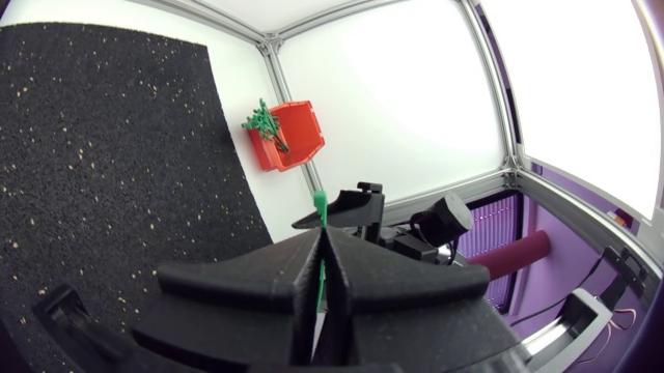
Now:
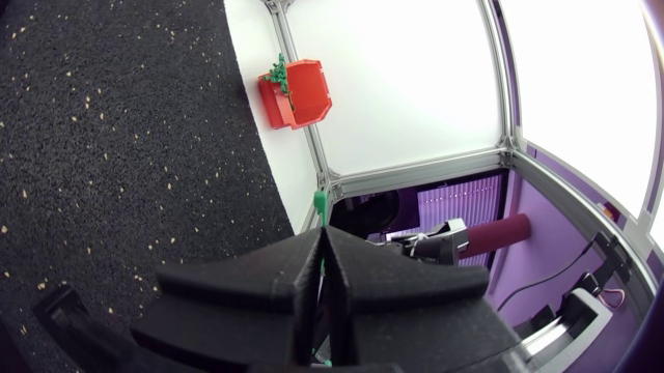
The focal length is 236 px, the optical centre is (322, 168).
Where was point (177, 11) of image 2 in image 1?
[160, 67]
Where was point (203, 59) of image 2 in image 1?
[186, 110]
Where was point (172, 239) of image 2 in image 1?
[154, 272]
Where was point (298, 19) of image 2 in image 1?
[290, 59]
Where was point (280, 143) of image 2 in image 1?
[274, 185]
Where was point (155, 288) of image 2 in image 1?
[136, 310]
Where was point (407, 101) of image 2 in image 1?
[402, 132]
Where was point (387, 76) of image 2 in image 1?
[380, 109]
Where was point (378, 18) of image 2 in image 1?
[366, 51]
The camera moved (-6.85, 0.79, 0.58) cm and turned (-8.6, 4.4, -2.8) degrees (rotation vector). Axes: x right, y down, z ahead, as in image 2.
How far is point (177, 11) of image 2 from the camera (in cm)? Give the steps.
In image 1: (160, 67)
Lens distortion: too large to triangulate
Depth by eye ≈ 23.9 cm
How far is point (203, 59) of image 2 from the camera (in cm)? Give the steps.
In image 1: (186, 110)
Lens distortion: too large to triangulate
Depth by eye ≈ 30.5 cm
